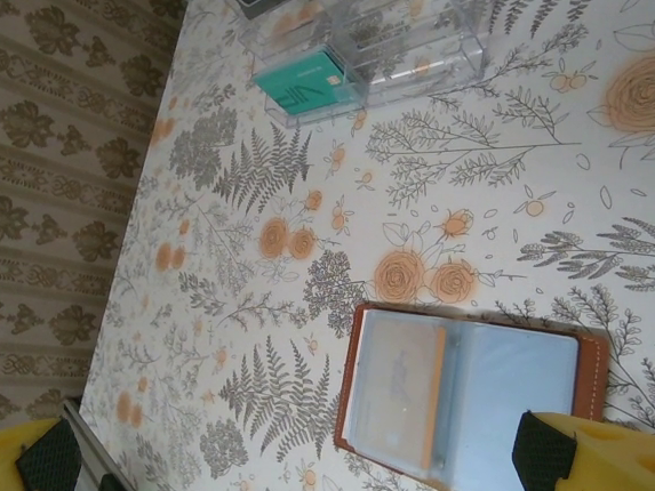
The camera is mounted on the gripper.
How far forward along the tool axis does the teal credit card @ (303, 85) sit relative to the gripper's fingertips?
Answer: 13.6 in
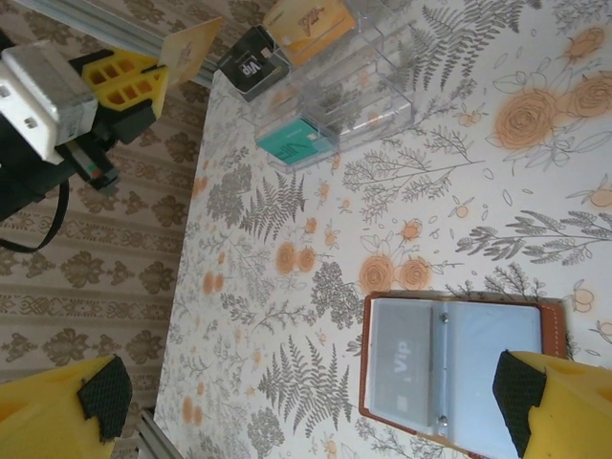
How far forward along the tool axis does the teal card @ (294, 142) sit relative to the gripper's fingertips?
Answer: 14.3 in
